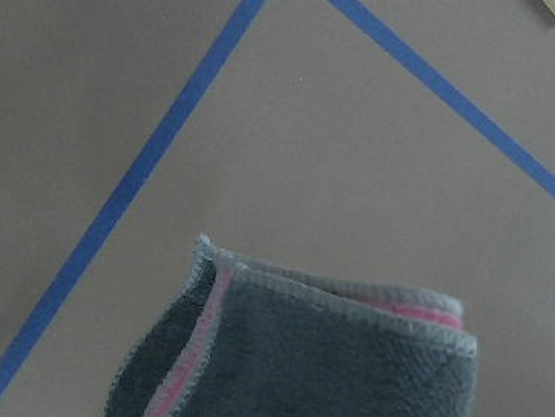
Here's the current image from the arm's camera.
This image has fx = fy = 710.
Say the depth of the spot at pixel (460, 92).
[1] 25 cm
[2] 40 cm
2
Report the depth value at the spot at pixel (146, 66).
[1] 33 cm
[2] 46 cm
1
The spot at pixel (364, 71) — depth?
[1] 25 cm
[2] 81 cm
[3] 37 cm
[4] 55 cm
3
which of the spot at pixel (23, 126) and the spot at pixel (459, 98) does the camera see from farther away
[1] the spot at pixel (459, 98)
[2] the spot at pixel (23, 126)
1
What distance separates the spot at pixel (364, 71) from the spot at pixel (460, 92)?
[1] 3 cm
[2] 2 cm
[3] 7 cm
3
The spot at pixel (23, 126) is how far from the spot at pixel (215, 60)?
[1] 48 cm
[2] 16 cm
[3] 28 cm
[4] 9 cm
4
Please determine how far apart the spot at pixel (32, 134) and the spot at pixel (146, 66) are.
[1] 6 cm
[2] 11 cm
1
